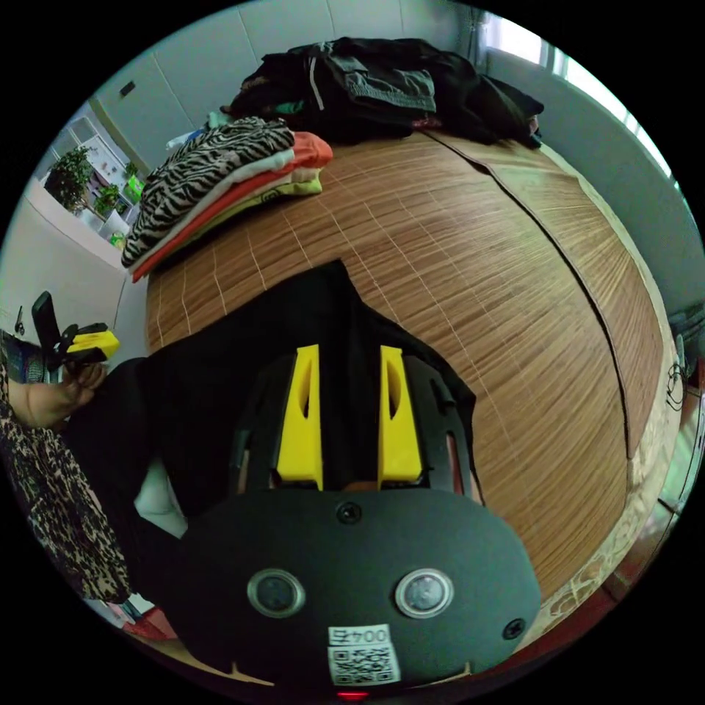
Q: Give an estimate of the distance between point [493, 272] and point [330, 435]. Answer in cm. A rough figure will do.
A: I'd say 33 cm.
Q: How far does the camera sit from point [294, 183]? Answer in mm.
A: Estimated at 291 mm.
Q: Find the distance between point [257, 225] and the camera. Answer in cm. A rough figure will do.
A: I'd say 31 cm.
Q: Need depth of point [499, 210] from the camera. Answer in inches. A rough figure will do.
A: Approximately 11 in.
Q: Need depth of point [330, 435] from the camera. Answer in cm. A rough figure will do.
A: Its depth is about 23 cm.
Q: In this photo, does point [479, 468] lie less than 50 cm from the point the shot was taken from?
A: Yes
